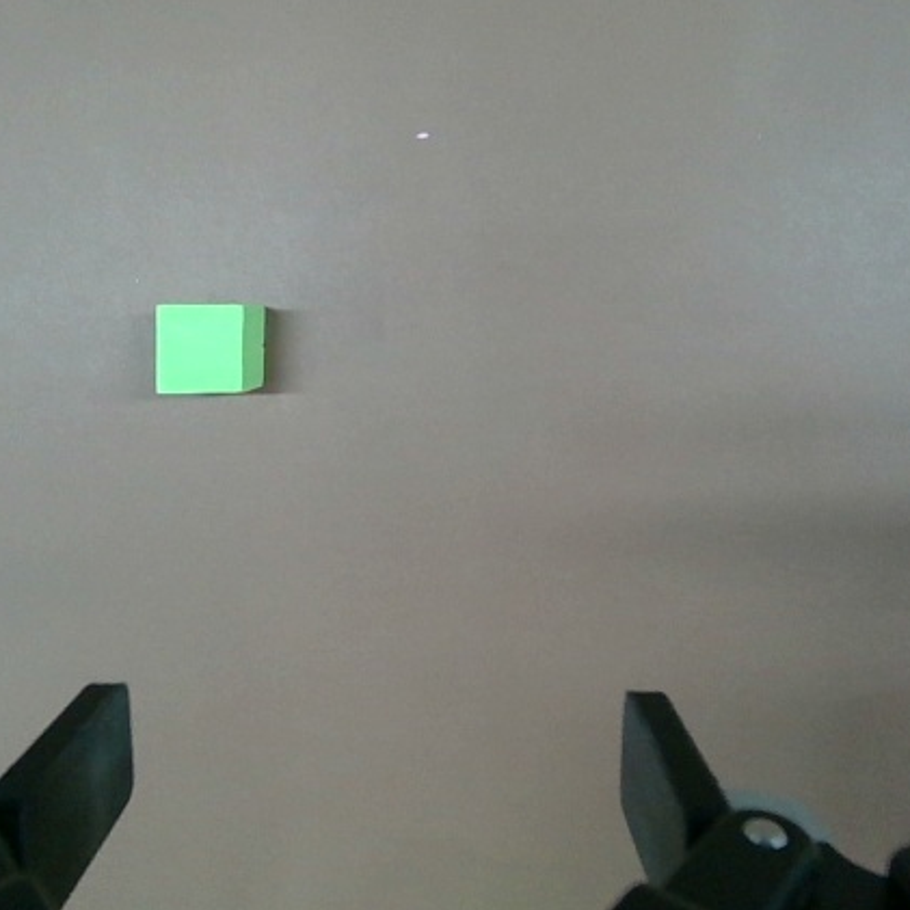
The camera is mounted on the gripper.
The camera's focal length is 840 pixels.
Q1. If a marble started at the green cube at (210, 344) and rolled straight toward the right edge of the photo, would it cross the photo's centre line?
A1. yes

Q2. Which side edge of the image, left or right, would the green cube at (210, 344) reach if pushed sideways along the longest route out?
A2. right

